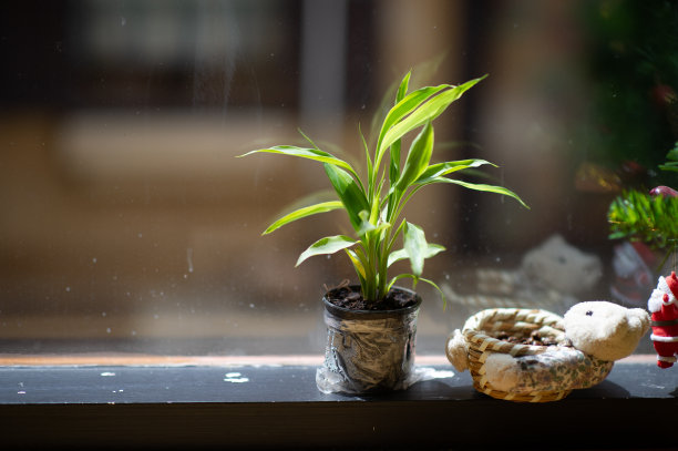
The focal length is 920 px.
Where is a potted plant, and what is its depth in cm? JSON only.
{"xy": [377, 239], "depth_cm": 71.3}
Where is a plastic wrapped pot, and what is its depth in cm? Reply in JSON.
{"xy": [369, 348], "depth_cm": 71.2}
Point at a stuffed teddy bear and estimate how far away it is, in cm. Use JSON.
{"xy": [566, 355], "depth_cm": 70.0}
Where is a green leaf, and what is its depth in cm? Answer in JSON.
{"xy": [305, 155], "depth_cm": 69.8}
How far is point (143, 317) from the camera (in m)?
0.801
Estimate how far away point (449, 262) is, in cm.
81.3
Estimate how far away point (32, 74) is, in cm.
76.8
